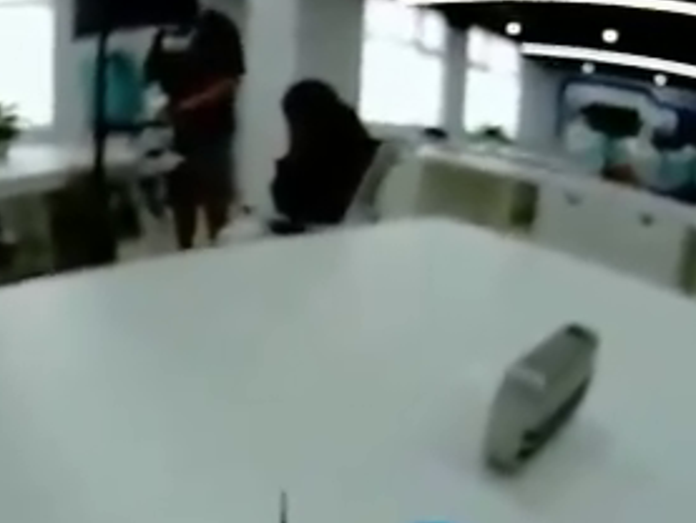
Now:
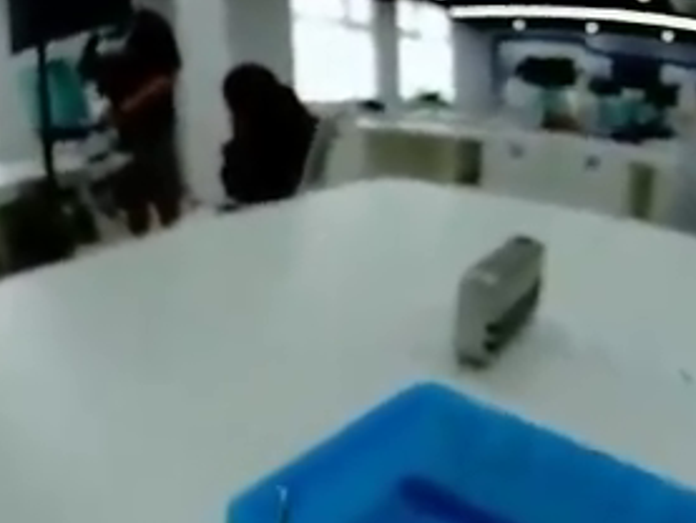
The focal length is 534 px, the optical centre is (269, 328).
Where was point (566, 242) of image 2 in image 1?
[619, 325]
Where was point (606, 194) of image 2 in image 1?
[659, 256]
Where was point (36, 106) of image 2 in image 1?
[92, 96]
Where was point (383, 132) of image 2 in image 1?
[442, 162]
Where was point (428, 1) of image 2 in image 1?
[500, 34]
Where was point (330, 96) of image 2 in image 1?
[393, 119]
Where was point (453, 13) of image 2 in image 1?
[524, 50]
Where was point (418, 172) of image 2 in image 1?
[473, 209]
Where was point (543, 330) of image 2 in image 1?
[584, 431]
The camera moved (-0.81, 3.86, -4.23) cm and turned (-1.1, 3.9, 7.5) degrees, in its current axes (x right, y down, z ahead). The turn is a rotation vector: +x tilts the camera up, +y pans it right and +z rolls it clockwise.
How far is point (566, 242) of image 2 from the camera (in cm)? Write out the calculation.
In image 1: (619, 325)
Lens distortion: too large to triangulate
Depth ~ 63.8 cm
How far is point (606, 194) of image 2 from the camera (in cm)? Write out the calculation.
In image 1: (659, 256)
Lens distortion: too large to triangulate
Depth ~ 199.3 cm
